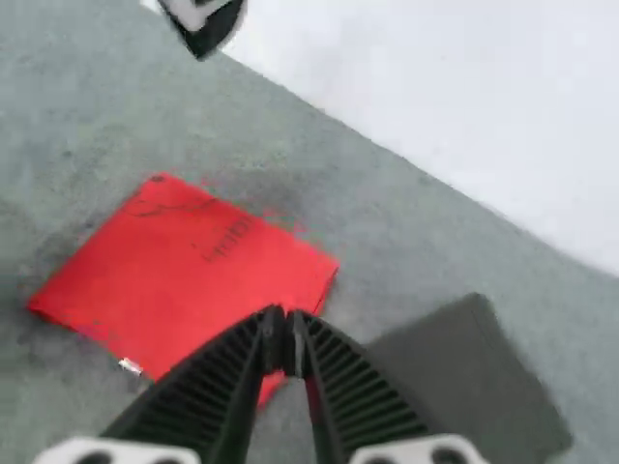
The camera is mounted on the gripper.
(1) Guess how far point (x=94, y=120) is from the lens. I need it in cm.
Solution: 37.6cm
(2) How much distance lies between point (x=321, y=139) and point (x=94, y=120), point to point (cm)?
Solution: 23.2cm
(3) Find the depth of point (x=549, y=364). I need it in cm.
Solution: 44.8cm
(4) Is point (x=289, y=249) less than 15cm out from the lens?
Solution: No
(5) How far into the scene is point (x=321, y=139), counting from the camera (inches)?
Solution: 19.7in
